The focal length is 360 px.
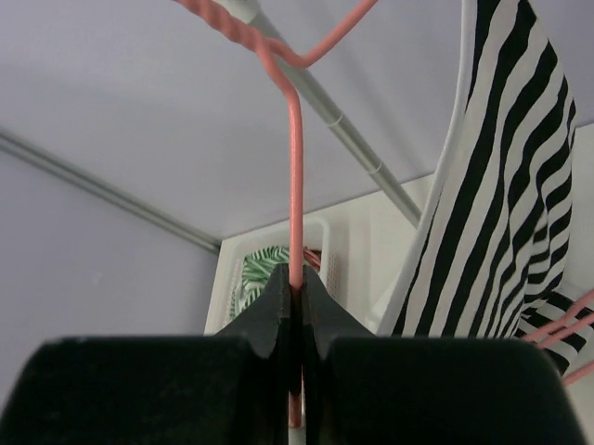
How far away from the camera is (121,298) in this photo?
810 mm

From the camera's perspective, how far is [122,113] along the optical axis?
61.4cm

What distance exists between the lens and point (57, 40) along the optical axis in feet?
1.644

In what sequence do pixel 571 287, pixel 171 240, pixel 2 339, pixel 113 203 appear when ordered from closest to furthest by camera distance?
pixel 571 287 < pixel 2 339 < pixel 113 203 < pixel 171 240

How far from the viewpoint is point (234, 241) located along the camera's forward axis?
1001 millimetres

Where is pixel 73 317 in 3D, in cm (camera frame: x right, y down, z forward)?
(-45.6, 18.3, 72.3)

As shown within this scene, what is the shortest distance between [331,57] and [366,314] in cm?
43.0

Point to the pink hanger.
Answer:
(294, 176)

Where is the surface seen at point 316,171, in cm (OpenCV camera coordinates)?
(3.2, -11.0, 71.8)

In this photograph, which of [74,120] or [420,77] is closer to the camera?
[420,77]

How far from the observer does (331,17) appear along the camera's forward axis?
44.5cm

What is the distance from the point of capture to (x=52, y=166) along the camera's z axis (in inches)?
29.16

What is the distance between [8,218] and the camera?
67.3cm

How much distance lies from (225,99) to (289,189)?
10.36 inches

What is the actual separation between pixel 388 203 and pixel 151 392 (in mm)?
735

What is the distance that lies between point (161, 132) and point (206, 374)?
2.261 ft

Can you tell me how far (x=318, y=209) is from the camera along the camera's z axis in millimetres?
844

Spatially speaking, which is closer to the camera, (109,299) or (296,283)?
(296,283)
